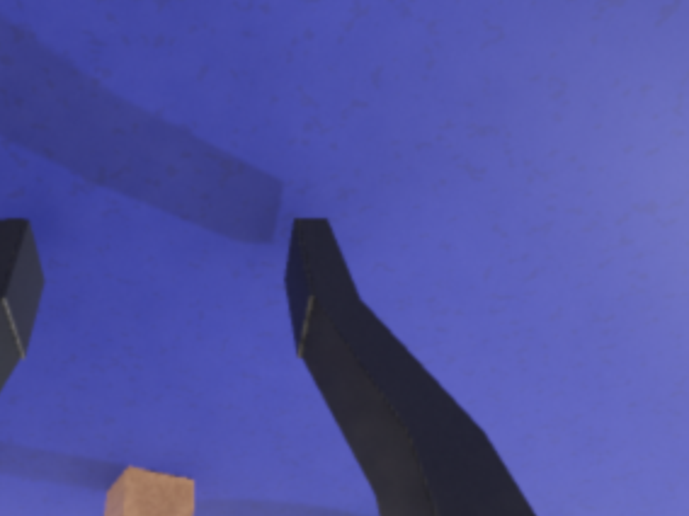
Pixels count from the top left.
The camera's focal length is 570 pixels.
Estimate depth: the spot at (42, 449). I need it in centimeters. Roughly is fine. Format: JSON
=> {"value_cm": 19}
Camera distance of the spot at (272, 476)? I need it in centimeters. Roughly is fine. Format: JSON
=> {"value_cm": 22}
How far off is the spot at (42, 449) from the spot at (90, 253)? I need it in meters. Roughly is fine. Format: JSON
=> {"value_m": 0.11}
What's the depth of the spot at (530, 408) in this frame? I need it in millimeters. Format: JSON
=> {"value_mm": 199}
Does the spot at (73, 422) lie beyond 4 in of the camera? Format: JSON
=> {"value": true}
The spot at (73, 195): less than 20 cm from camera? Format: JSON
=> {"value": true}
